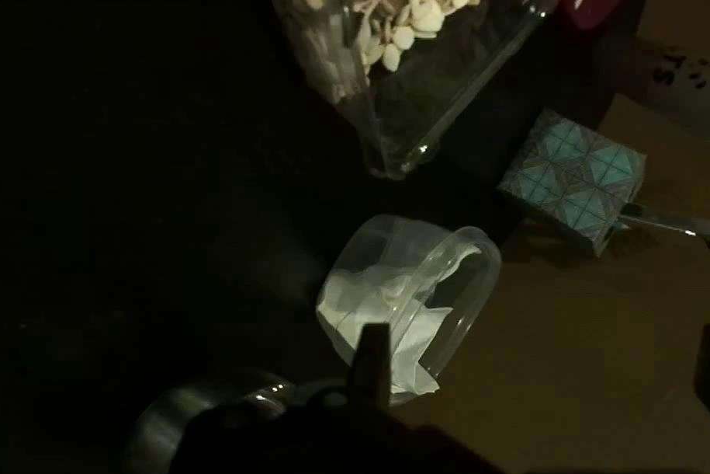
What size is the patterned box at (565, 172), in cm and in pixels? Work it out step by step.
Physical size ≈ 12.7 cm
Edge pixels: (522, 147), (621, 205)
Apparent size = √((621 − 522)² + (205 − 147)²) = 115 px
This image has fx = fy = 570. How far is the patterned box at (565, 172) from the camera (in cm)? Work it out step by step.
Distance = focal length × physical size ÷ apparent size = 570 × 12.7 ÷ 115 = 62.9 cm
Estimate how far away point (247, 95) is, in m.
0.29
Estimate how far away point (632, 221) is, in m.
0.67
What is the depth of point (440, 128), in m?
0.32
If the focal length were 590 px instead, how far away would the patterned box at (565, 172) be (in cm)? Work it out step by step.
Distance = focal length × physical size ÷ apparent size = 590 × 12.7 ÷ 115 = 65.2 cm
